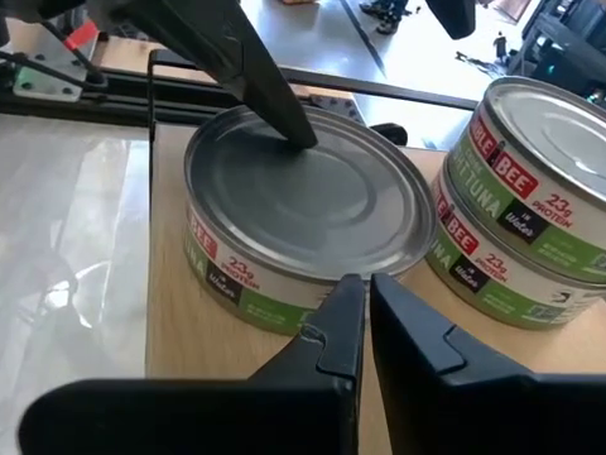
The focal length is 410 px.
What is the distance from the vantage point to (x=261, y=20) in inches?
107.73

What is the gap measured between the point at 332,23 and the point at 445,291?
129.12 inches

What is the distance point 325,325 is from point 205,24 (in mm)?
85

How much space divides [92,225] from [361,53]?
9.140 ft

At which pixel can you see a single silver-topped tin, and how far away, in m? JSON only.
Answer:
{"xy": [299, 209], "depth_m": 0.128}

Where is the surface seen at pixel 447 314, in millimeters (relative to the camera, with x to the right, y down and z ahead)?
(55, 33, 154)

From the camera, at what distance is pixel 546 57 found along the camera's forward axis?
8.545 ft

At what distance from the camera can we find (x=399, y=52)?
3006 millimetres

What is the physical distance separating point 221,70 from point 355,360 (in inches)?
3.70

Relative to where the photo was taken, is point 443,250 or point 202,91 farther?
point 202,91

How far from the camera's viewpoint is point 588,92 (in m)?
2.317

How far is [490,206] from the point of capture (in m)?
0.135

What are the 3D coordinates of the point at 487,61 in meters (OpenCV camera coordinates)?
(1.538, -1.381, 3.313)

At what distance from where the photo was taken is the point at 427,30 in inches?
140.49

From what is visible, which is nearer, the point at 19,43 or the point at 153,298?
the point at 153,298

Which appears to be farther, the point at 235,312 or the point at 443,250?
the point at 443,250

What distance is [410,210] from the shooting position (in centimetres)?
13.9

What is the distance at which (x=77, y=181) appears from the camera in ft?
1.188
